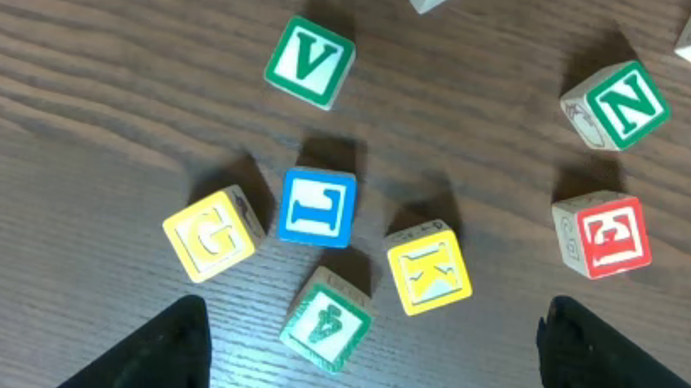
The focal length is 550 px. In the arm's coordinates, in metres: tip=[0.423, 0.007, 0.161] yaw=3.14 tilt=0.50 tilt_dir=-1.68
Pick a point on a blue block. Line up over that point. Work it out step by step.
Blue block: pixel (317, 212)
Where the gripper would land: (350, 227)
Error right in the image ~ -0.014 m
Error up in the image ~ 0.006 m
Image right, in the arm's axes = (cos(yaw), sin(yaw)) = (cos(3.14), sin(3.14)) = (-1.000, 0.002)
Image up, in the arm's axes = (-sin(yaw), cos(yaw)) = (-0.002, -1.000)
Move = error right * image right + error up * image up = -0.014 * (-1.000, 0.002) + 0.006 * (-0.002, -1.000) = (0.014, -0.006) m
New position = tip + move = (0.423, 0.007) + (0.014, -0.006) = (0.437, 0.001) m
Distance to move = sqrt(0.014**2 + (-0.006)**2) = 0.015 m
Lined up to begin with (within 0.02 m)? 0.015 < 0.02, so yes
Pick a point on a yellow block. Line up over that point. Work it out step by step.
Yellow block: pixel (425, 260)
Where the gripper would land: (350, 227)
Error right in the image ~ 0.032 m
Error up in the image ~ -0.014 m
Image right, in the arm's axes = (cos(yaw), sin(yaw)) = (cos(3.14), sin(3.14)) = (-1.000, 0.002)
Image up, in the arm's axes = (-sin(yaw), cos(yaw)) = (-0.002, -1.000)
Move = error right * image right + error up * image up = 0.032 * (-1.000, 0.002) + (-0.014) * (-0.002, -1.000) = (-0.032, 0.014) m
New position = tip + move = (0.423, 0.007) + (-0.032, 0.014) = (0.391, 0.021) m
Distance to move = sqrt((-0.032)**2 + 0.014**2) = 0.035 m
Lined up to begin with (within 0.02 m)? 0.035 >= 0.02, so no
